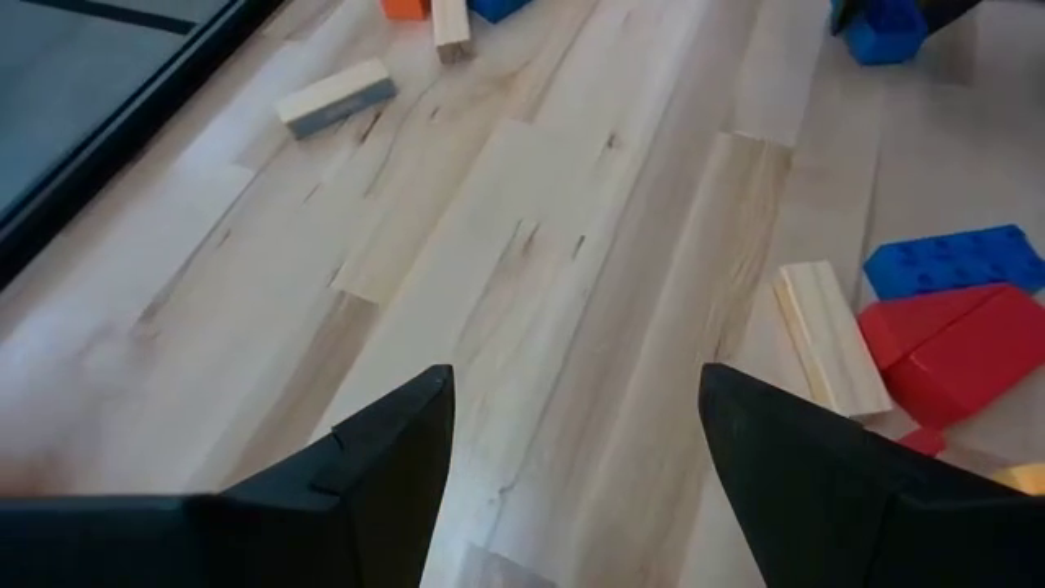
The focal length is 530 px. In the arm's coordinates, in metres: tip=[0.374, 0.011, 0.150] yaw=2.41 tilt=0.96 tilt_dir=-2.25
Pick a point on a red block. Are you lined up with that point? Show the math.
Red block: at (956, 347)
Where the gripper would land, going straight down: (575, 530)
Gap right in the picture ≈ 0.158 m
Gap up in the picture ≈ 0.059 m
Picture right, in the arm's axes = (cos(yaw), sin(yaw)) = (cos(2.41), sin(2.41)) = (-0.744, 0.668)
Picture up, in the arm's axes = (-sin(yaw), cos(yaw)) = (-0.668, -0.744)
Move = gap right · picture right + gap up · picture up = 0.158 · (-0.744, 0.668) + 0.059 · (-0.668, -0.744) = (-0.157, 0.062) m
Target = tip + move = (0.374, 0.011) + (-0.157, 0.062) = (0.217, 0.073) m
Distance to move = √((-0.157)² + 0.062²) = 0.169 m
Lined up (within 0.02 m)? 0.169 ≥ 0.02, so no
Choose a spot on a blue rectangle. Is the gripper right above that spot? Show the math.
Blue rectangle: at (956, 262)
Where the gripper would land, going straight down: (575, 530)
Gap right in the picture ≈ 0.178 m
Gap up in the picture ≈ 0.104 m
Picture right, in the arm's axes = (cos(yaw), sin(yaw)) = (cos(2.41), sin(2.41)) = (-0.744, 0.668)
Picture up, in the arm's axes = (-sin(yaw), cos(yaw)) = (-0.668, -0.744)
Move = gap right · picture right + gap up · picture up = 0.178 · (-0.744, 0.668) + 0.104 · (-0.668, -0.744) = (-0.202, 0.042) m
Target = tip + move = (0.374, 0.011) + (-0.202, 0.042) = (0.172, 0.053) m
Distance to move = √((-0.202)² + 0.042²) = 0.206 m
Lined up (within 0.02 m)? 0.206 ≥ 0.02, so no
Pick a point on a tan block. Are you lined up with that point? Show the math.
Tan block: at (830, 338)
Where the gripper would land, going straight down: (575, 530)
Gap right in the picture ≈ 0.119 m
Gap up in the picture ≈ 0.074 m
Picture right, in the arm's axes = (cos(yaw), sin(yaw)) = (cos(2.41), sin(2.41)) = (-0.744, 0.668)
Picture up, in the arm's axes = (-sin(yaw), cos(yaw)) = (-0.668, -0.744)
Move = gap right · picture right + gap up · picture up = 0.119 · (-0.744, 0.668) + 0.074 · (-0.668, -0.744) = (-0.138, 0.024) m
Target = tip + move = (0.374, 0.011) + (-0.138, 0.024) = (0.236, 0.035) m
Distance to move = √((-0.138)² + 0.024²) = 0.140 m
Lined up (within 0.02 m)? 0.140 ≥ 0.02, so no
